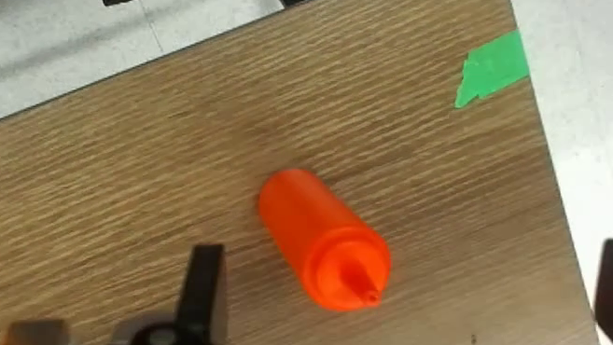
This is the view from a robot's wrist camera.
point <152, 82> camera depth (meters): 0.318
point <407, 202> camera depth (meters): 0.352
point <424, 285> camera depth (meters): 0.361
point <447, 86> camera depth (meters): 0.344
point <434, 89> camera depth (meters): 0.343
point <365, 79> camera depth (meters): 0.336
